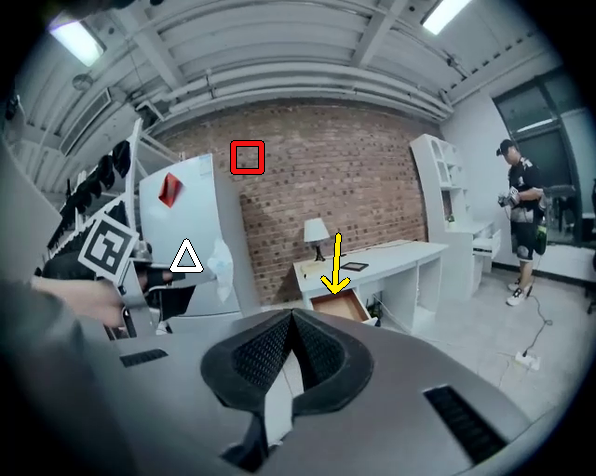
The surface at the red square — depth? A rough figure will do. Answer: 118 cm
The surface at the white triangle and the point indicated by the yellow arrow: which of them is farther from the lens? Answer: the point indicated by the yellow arrow
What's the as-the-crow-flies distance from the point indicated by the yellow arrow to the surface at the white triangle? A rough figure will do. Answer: 83 cm
